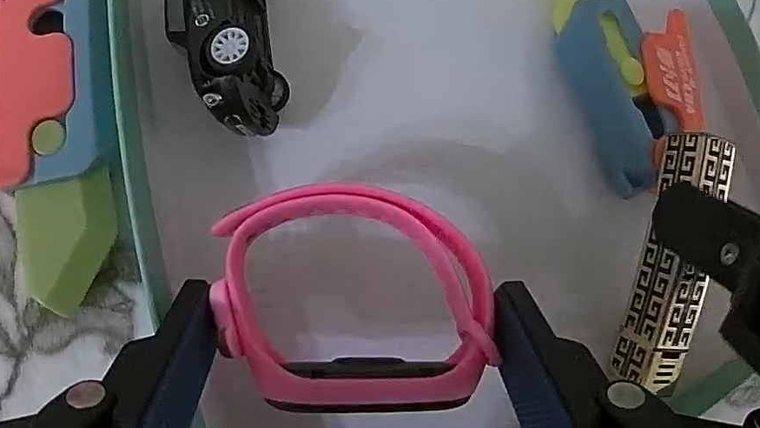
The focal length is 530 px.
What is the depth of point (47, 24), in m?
0.138
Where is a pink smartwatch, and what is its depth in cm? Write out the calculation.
Position in the image: (349, 383)
Opposite edges: (210, 301), (492, 293)
Size in pixels = √((492 - 210)² + (301 - 293)²) = 282 px
Real size ≈ 6.0 cm
Distance = focal length × real size / size in pixels = 530 × 6.0 / 282 = 11.3 cm
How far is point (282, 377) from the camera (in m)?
0.104
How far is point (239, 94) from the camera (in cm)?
12.5
